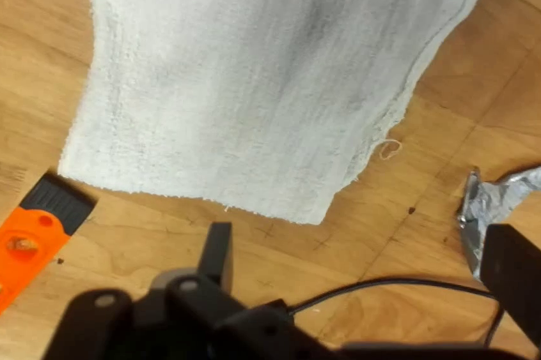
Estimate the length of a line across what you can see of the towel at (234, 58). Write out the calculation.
Real size ≈ 19.5 cm
Edge pixels: (94, 36), (413, 87)
Apparent size = sqrt((413 - 94)^2 + (87 - 36)^2) = 323 px
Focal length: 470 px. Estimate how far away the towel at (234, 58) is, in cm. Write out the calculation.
Depth = focal length * real size / apparent size = 470 * 19.5 / 323 = 28.4 cm
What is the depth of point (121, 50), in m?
0.274
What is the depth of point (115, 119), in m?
0.299
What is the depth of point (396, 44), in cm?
28.2
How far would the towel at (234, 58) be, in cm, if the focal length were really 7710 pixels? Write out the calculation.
Depth = focal length * real size / apparent size = 7710 * 19.5 / 323 = 465.5 cm
